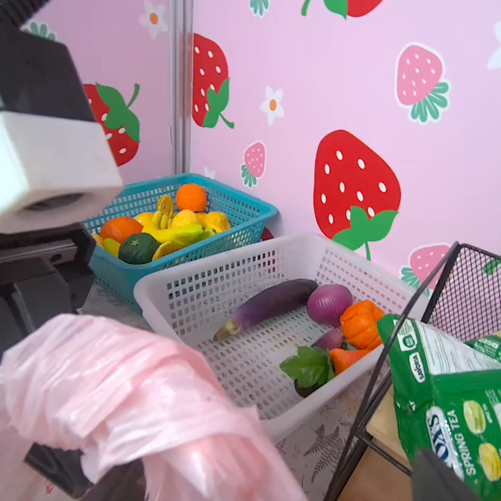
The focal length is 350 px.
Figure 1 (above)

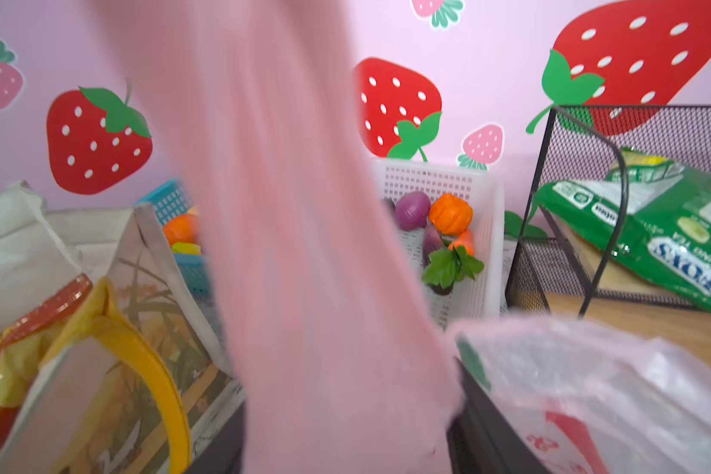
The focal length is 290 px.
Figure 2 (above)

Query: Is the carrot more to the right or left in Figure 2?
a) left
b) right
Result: b)
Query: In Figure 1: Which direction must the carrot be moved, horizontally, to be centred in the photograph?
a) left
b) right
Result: a)
